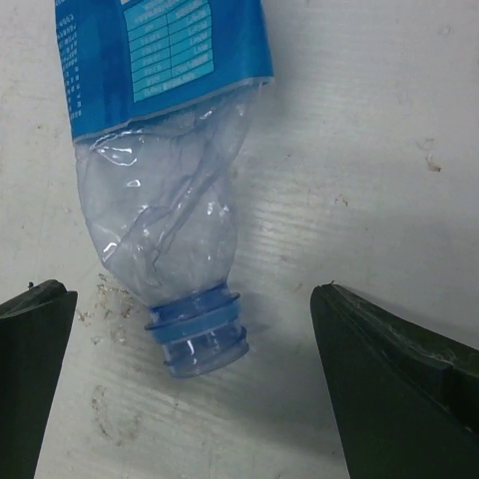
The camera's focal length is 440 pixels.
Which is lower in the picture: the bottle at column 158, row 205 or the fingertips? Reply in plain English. The fingertips are lower in the picture.
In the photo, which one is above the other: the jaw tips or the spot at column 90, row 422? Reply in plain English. In the photo, the jaw tips are above the spot at column 90, row 422.
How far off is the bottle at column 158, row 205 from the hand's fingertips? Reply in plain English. 32 mm in a straight line.
